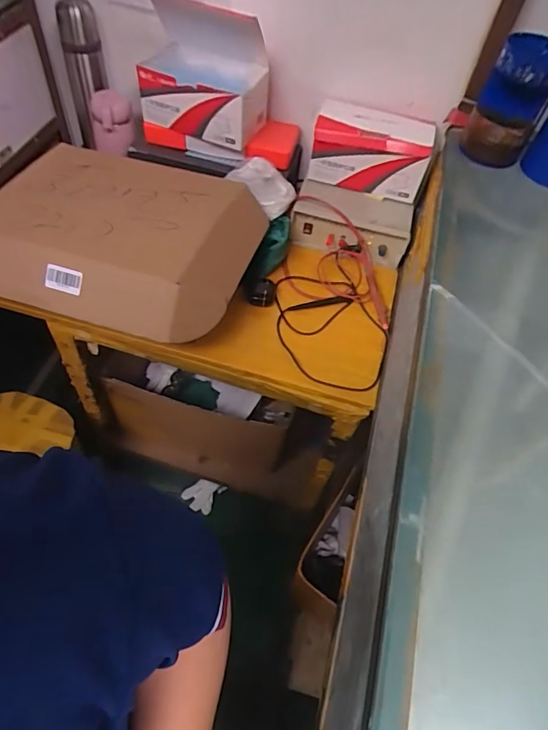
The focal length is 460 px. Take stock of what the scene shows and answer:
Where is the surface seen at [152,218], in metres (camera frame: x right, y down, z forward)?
(-0.169, -0.201, 0.646)

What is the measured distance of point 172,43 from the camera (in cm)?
77.9

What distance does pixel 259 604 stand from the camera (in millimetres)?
952

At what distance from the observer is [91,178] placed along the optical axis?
71.1 centimetres

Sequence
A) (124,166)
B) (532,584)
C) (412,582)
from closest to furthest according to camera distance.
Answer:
1. (412,582)
2. (532,584)
3. (124,166)

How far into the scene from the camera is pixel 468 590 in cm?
62.7

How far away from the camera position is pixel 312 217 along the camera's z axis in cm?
78.2

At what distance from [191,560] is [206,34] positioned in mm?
765

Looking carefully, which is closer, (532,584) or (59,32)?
(532,584)

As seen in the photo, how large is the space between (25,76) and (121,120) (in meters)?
0.184

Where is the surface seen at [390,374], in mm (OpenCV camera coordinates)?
(163, 14, 644)

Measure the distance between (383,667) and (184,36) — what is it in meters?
0.877

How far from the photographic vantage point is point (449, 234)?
2.028ft

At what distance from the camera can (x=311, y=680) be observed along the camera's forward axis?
801 mm

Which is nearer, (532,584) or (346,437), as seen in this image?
(532,584)

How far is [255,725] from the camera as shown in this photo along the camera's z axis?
0.844 meters

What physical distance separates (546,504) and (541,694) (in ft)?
0.743

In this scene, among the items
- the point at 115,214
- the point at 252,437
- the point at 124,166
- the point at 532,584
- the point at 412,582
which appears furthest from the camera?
the point at 252,437

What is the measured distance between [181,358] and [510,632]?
23.02 inches

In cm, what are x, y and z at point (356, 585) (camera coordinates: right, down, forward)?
(8.5, 22.8, 45.5)

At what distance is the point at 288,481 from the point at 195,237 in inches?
23.52

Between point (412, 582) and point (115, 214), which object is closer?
point (412, 582)

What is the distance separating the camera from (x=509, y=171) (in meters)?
0.698
